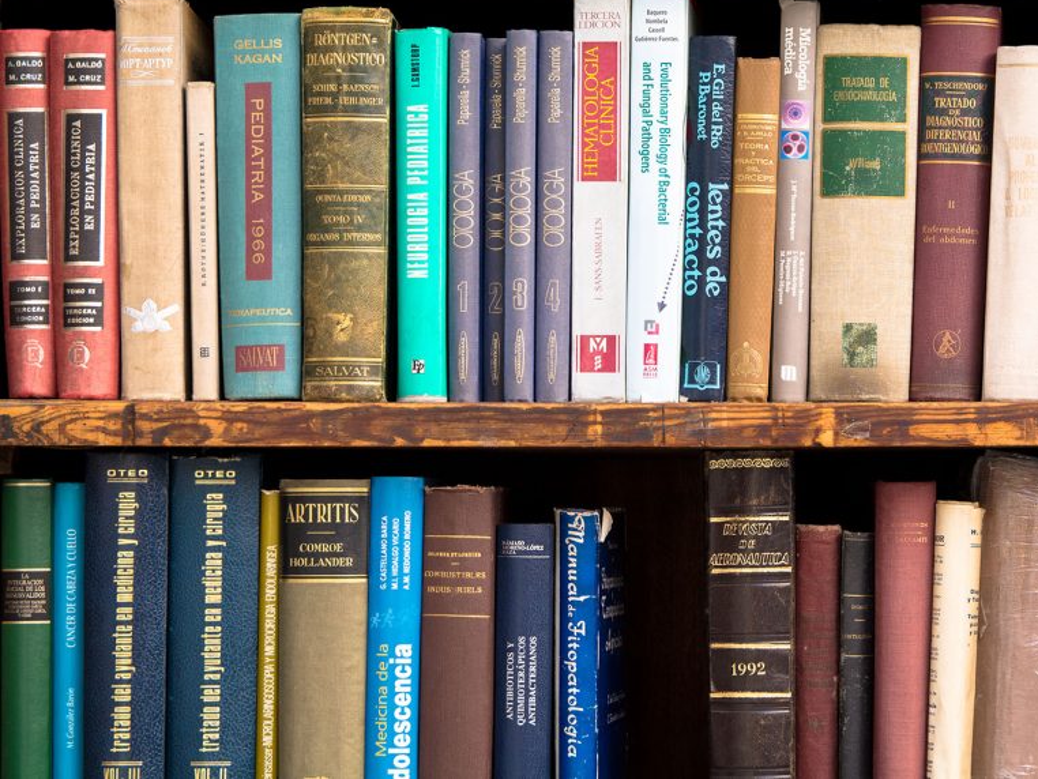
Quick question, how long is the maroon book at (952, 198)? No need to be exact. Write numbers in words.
Twenty-four centimetres
